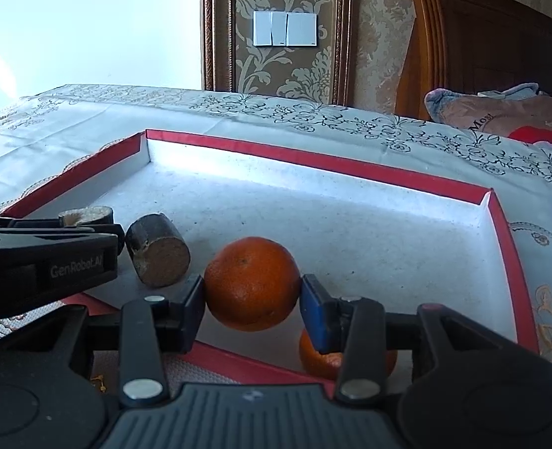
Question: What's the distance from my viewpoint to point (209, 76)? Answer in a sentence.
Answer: Seen from the camera, point (209, 76) lies at a depth of 84 centimeters.

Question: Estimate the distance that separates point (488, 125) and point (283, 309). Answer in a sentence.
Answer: distance from point (488, 125) to point (283, 309) is roughly 93 centimeters

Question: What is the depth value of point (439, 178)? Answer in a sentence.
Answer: Point (439, 178) has a depth from the camera of 27 centimeters.

